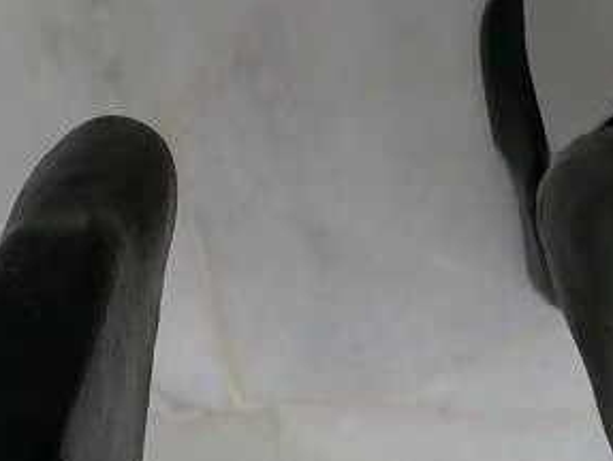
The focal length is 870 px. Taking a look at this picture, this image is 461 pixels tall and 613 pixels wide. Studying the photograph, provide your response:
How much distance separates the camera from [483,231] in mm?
535

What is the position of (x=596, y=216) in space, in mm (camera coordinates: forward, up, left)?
(89, 1, -29)

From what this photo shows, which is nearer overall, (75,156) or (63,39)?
(75,156)

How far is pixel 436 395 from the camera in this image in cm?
55.7

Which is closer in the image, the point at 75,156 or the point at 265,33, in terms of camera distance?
the point at 75,156

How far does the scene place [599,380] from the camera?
92 millimetres

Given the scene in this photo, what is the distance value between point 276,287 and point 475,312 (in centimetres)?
12.4

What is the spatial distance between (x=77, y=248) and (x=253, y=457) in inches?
20.80

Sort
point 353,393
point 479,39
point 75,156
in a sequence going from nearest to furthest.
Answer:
1. point 75,156
2. point 479,39
3. point 353,393

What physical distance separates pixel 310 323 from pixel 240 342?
47 millimetres

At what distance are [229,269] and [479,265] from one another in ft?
0.510

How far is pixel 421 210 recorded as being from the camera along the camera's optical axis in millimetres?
537

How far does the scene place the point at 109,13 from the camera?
538mm

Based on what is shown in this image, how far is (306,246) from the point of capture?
1.807 ft

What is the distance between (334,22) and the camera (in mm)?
521

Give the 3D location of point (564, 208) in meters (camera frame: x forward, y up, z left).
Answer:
(0.097, 0.003, -0.029)

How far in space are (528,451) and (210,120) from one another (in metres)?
0.284

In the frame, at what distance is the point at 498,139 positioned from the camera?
20.30 inches

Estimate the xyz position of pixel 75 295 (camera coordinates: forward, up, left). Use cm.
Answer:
(6.7, -0.5, 1.7)

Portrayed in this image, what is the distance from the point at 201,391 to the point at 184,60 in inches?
8.36

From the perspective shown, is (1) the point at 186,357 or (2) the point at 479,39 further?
(1) the point at 186,357

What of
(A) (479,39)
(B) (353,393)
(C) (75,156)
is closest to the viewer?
(C) (75,156)

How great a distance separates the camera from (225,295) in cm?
56.3
